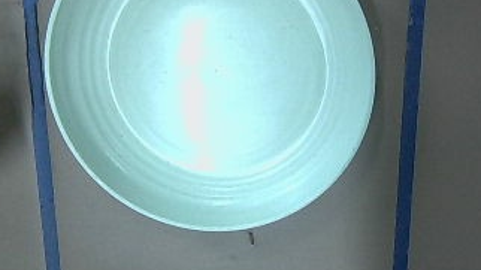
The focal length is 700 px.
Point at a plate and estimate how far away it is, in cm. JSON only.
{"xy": [209, 67], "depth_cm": 43.3}
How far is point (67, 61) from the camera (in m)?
0.420
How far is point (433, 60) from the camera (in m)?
0.434
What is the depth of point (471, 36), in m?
0.429
